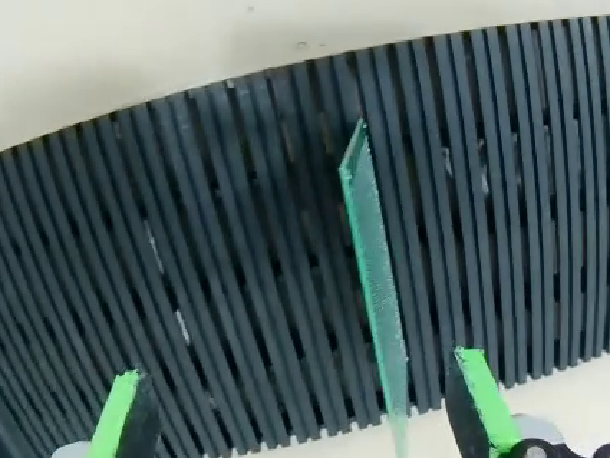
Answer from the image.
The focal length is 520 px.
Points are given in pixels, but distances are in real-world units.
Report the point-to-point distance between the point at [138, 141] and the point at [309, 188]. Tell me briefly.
Best guess: 7 centimetres.

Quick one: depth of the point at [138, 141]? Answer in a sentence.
Its depth is about 20 centimetres.

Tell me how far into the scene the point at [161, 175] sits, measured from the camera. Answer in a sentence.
I'd estimate 20 centimetres.

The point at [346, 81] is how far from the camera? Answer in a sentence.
I'd say 19 centimetres.

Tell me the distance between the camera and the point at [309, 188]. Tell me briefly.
Around 21 centimetres.

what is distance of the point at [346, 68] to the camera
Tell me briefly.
19 centimetres from the camera.

